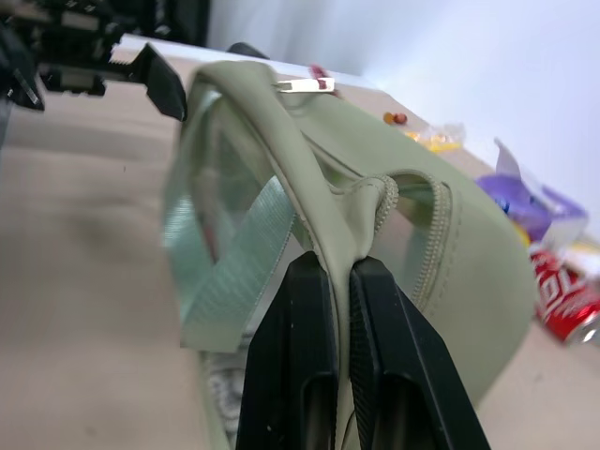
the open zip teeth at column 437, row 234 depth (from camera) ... 97 millimetres
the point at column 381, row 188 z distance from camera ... 98 millimetres
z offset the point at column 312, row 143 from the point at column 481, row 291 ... 34 millimetres
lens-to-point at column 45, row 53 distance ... 228 millimetres
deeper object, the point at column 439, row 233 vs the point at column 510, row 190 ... the point at column 510, row 190
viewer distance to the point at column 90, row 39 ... 237 millimetres
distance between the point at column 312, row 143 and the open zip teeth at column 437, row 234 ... 59 millimetres
